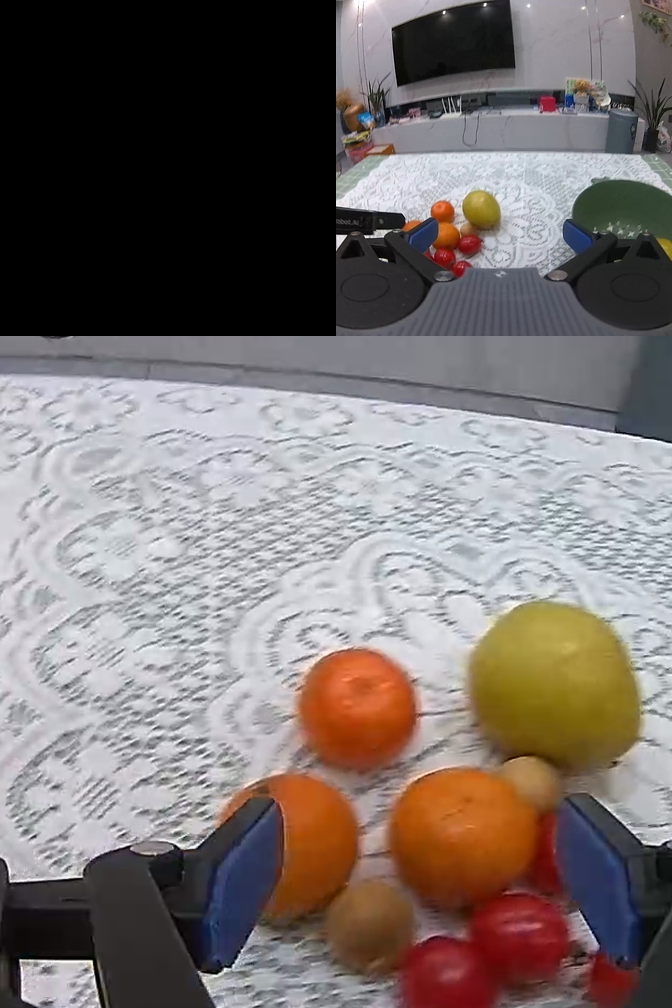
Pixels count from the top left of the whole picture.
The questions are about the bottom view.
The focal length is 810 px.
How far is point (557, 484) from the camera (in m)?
0.513
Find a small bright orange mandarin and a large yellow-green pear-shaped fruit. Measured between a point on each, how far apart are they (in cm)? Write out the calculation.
Small bright orange mandarin: pixel (358, 706), depth ≈ 27.9 cm
Large yellow-green pear-shaped fruit: pixel (553, 686), depth ≈ 28.3 cm
Gap in the image plane ≈ 6.9 cm
Depth gap = 28.3 - 27.9 = 0.4 cm
Distance = √(gap in the image plane² + depth gap²) = √(6.9² + 0.4²) = 6.9 cm
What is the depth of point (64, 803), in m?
0.255
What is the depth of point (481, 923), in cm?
23.4
